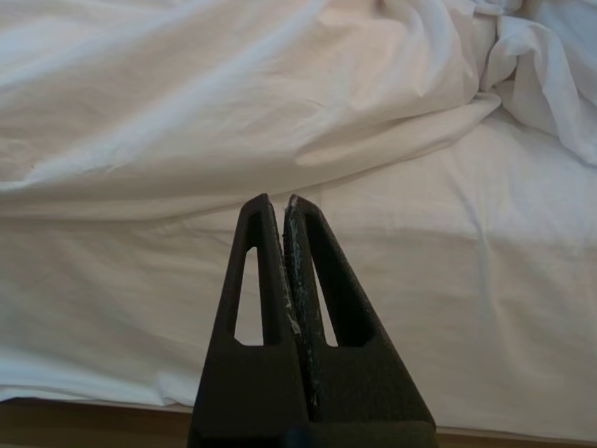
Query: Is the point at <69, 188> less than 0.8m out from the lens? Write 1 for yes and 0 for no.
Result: 1
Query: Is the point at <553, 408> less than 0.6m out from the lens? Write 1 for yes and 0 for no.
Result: 1
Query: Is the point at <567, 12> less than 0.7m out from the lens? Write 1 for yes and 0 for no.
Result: 1
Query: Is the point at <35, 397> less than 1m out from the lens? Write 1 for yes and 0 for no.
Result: 1
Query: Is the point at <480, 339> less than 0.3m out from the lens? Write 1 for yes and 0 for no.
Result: 0
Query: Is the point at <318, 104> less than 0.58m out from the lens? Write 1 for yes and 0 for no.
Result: 1
